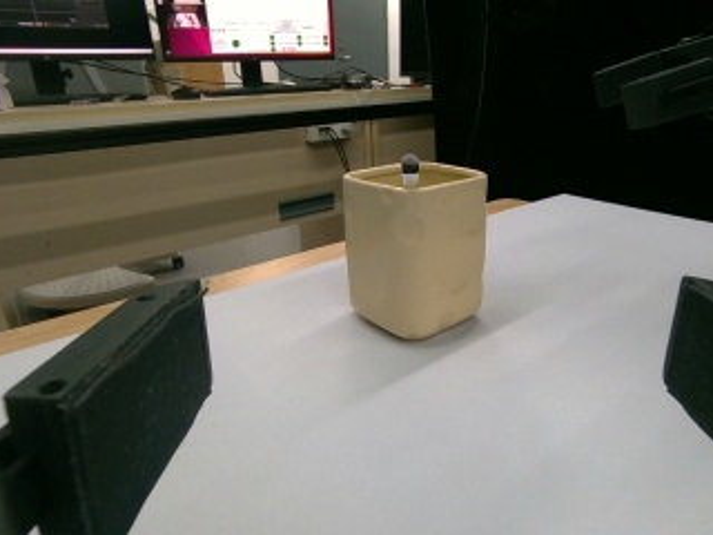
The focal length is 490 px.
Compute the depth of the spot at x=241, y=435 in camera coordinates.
Around 258 millimeters.
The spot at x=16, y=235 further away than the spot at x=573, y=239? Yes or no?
Yes.
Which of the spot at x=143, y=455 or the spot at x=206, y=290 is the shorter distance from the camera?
The spot at x=143, y=455.
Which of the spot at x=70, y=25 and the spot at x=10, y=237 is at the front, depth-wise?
The spot at x=10, y=237.
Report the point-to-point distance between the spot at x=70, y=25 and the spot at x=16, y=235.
Around 663 millimeters.
